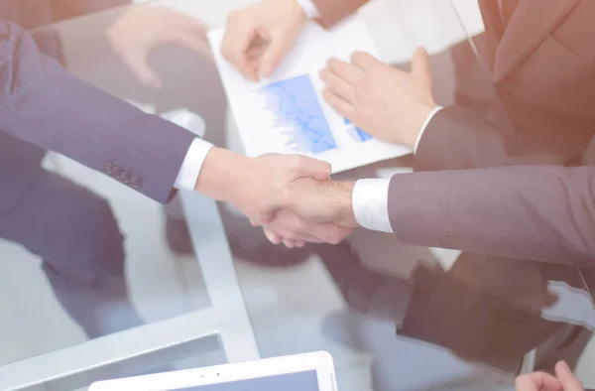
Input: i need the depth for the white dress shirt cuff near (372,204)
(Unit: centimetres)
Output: 113.1
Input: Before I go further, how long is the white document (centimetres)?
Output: 31.7
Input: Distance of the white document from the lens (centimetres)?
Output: 126.0
